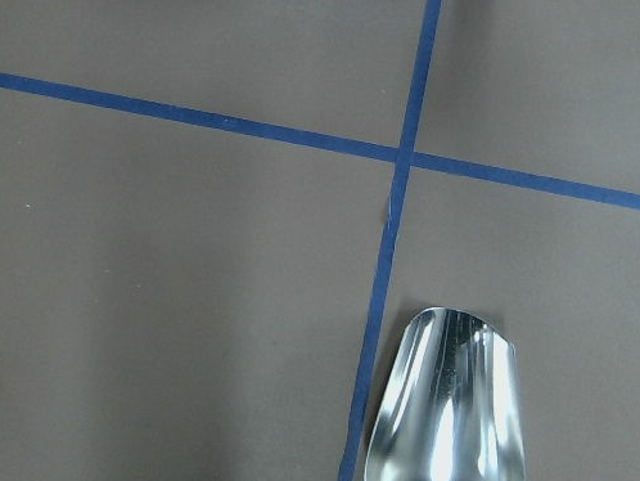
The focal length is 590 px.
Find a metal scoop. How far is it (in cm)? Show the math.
Position in the image: (446, 434)
Opposite edges: (383, 399), (517, 399)
Size in pixels = 517 - 383 = 134 px
True size ≈ 8.8 cm
Distance = focal length × true size / size in pixels = 590 × 8.8 / 134 = 38.7 cm
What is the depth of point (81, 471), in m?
0.389
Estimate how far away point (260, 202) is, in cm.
40.1
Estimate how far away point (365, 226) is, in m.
0.401
